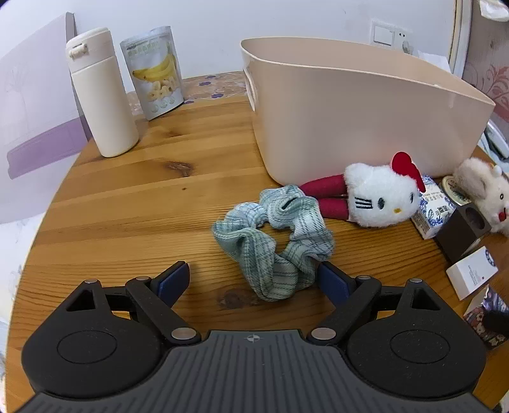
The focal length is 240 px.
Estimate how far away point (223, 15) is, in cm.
41.8
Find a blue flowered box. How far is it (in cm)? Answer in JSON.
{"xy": [435, 210], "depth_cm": 16.5}
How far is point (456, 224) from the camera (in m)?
0.14
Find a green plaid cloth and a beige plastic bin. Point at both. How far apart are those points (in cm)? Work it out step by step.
Green plaid cloth: at (274, 275), depth ≈ 13.6 cm
Beige plastic bin: at (331, 105), depth ≈ 13.9 cm
Offset in the image plane ≈ 11.4 cm
Depth offset = 13.9 - 13.6 = 0.3 cm
Total distance = √(offset in the image plane² + depth offset²) = √(11.4² + 0.3²) = 11.4 cm
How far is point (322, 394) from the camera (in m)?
0.04
